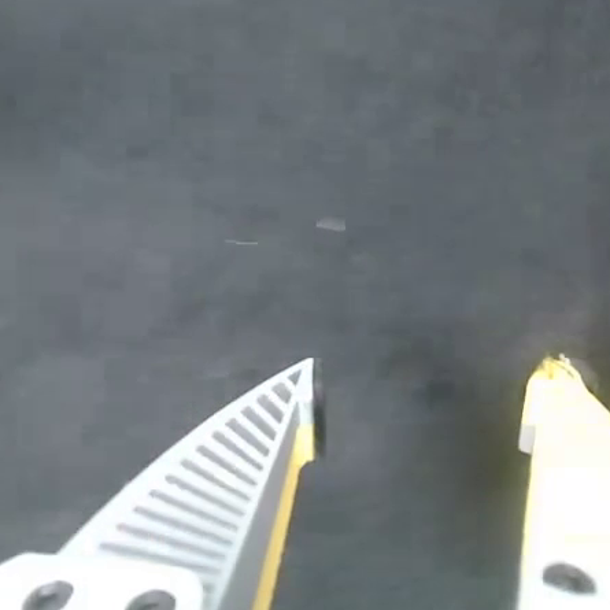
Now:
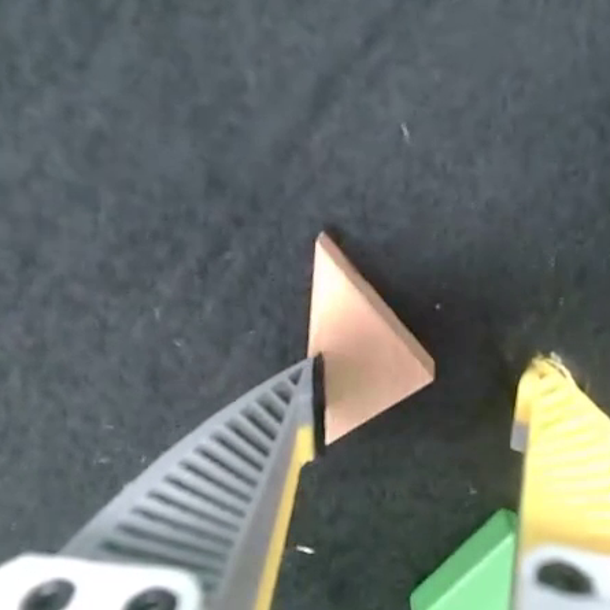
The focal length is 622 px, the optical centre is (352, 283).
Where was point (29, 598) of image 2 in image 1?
on the gripper
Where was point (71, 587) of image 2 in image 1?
on the gripper
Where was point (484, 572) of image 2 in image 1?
out of view
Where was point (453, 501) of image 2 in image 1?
out of view
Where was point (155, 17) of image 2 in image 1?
out of view
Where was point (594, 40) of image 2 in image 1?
out of view
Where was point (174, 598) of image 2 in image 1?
on the gripper
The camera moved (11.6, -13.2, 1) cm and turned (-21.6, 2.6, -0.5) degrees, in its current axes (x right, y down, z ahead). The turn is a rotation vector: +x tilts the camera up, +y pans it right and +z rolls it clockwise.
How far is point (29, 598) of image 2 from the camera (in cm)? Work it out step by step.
Same point in image 1: it moves with the camera, so can't triangulate
Depth ~ 6.9 cm
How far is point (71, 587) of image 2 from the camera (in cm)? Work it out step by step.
Same point in image 1: it moves with the camera, so can't triangulate
Depth ~ 7.0 cm
